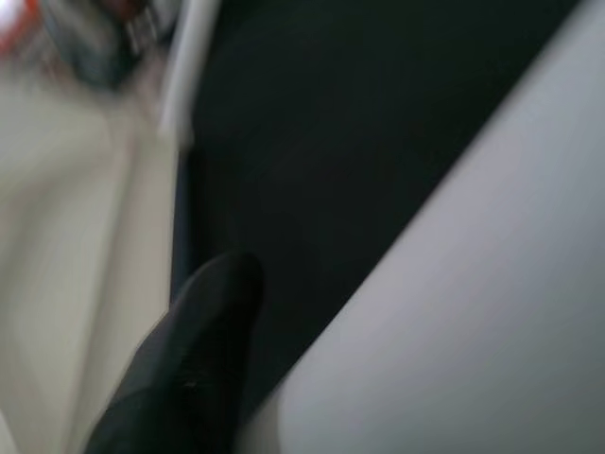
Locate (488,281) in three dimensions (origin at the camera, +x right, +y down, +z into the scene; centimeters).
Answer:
(3.1, 1.0, 6.3)

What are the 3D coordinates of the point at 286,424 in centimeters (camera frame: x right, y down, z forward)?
(-0.3, 3.6, 6.9)

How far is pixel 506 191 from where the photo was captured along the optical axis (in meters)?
0.064

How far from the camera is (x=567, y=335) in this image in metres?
0.056

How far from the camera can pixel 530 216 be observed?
62mm

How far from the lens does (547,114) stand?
6.5 cm

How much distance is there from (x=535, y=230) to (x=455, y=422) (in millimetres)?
34

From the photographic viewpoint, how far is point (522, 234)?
0.203ft

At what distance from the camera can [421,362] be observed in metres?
0.066

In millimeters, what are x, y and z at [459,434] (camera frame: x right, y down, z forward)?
(25, 34, 61)

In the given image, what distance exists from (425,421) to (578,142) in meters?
0.052

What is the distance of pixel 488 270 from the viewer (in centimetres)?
6.3

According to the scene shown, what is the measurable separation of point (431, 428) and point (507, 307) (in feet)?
0.077

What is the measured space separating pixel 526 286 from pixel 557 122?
0.091ft

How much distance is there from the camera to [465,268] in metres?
0.065

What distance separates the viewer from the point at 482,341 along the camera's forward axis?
0.204ft

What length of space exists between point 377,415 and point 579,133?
57 millimetres
